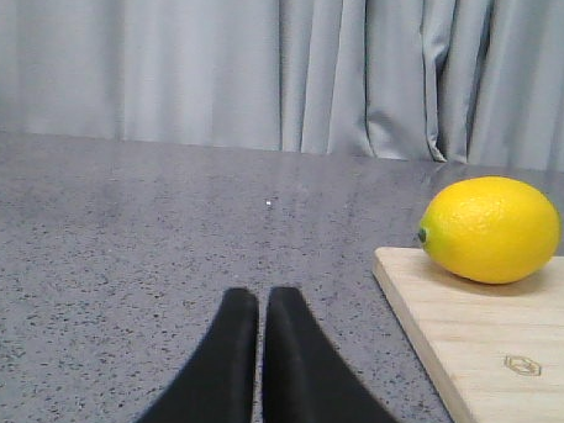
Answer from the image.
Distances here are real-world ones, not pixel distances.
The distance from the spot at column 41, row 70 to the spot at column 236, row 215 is 34.3 cm.
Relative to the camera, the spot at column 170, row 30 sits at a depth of 71.5 cm.
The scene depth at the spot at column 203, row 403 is 7.7 cm.
